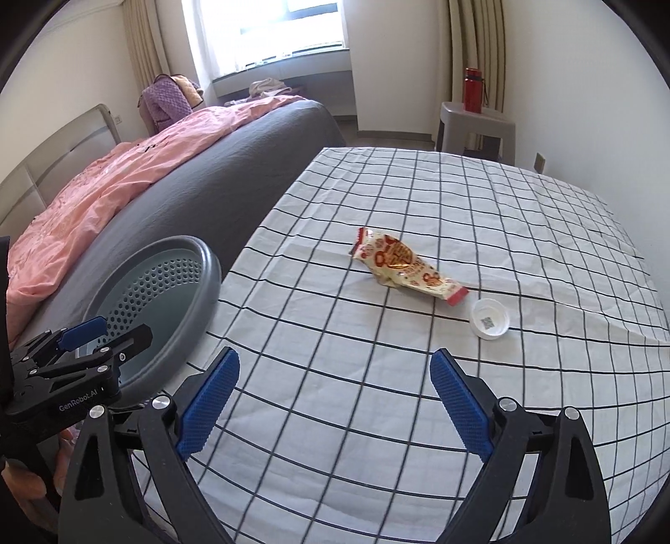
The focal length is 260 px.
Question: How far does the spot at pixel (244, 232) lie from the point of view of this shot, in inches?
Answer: Roughly 25.4 in.

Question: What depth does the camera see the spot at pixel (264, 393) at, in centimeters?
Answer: 19.4 cm from the camera.

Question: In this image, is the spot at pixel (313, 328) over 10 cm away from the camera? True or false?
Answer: true

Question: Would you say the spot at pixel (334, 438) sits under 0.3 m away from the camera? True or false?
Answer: true

